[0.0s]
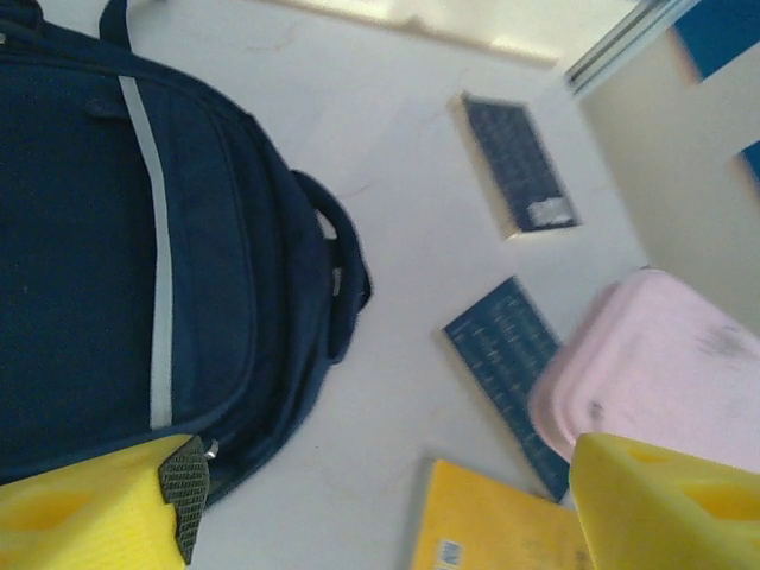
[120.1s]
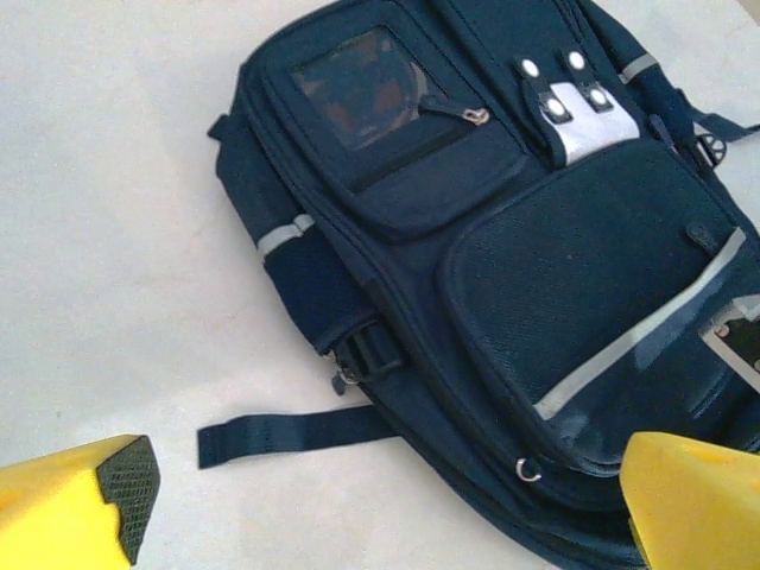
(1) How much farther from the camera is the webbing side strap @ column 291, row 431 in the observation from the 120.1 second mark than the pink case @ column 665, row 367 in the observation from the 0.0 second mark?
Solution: 0.126 metres
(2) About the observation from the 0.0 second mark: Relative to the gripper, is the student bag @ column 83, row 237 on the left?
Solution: yep
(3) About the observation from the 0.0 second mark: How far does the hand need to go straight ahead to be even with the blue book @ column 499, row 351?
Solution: 0.300 metres
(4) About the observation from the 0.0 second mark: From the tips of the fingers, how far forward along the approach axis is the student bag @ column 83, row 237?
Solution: 0.169 metres
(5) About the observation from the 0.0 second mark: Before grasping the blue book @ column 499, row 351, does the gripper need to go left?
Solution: nope
